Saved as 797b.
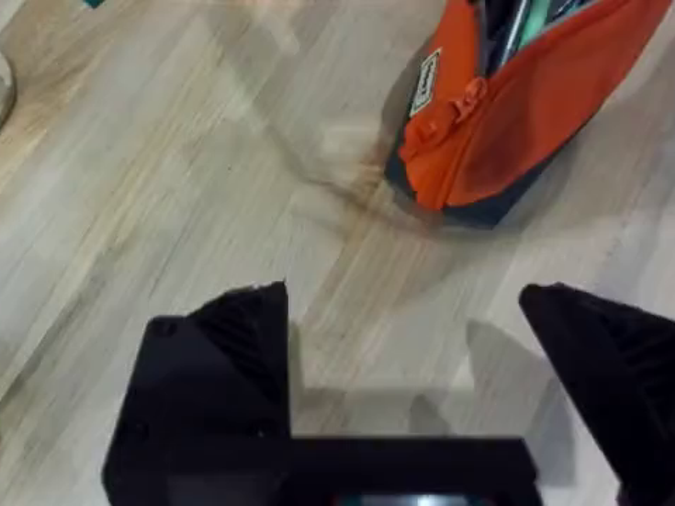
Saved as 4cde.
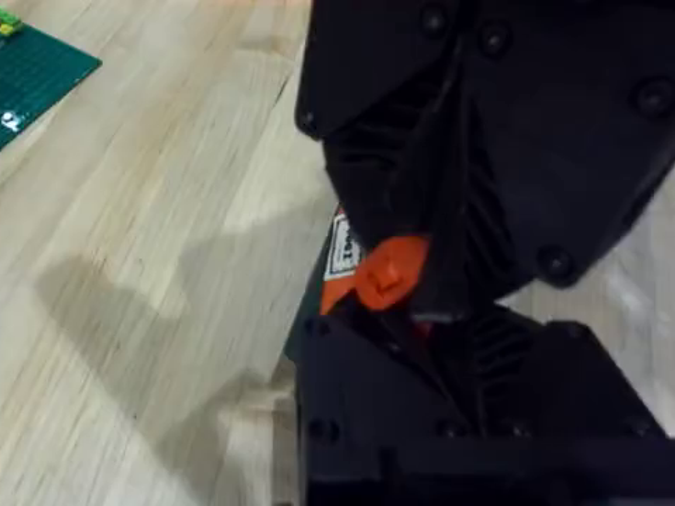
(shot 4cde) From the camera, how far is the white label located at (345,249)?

21.0cm

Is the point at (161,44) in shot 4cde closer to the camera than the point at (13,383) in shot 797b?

no

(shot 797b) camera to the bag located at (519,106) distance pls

26.3cm

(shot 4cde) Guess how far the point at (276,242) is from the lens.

29.8cm

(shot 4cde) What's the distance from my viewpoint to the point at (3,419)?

23.0cm

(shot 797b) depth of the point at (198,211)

32.8cm

